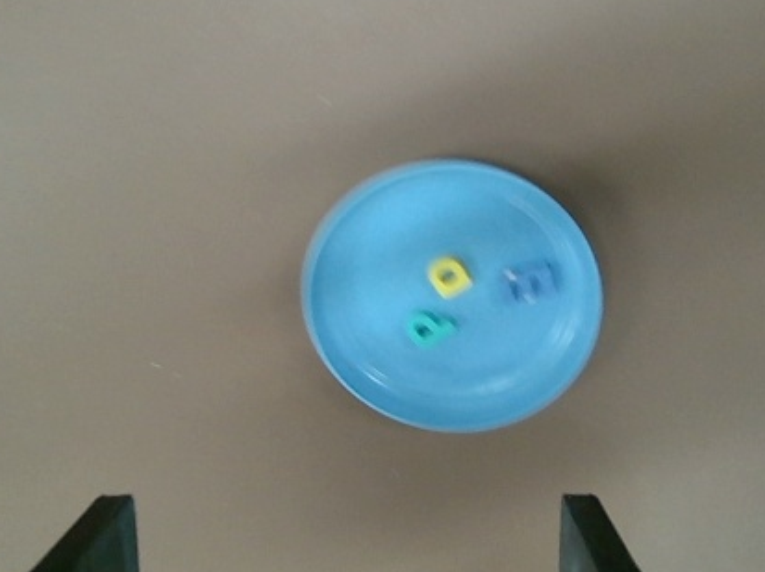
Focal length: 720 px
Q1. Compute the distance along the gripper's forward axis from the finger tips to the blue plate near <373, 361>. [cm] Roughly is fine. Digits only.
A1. 35

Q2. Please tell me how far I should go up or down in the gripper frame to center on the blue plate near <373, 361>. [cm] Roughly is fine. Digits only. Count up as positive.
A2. -6

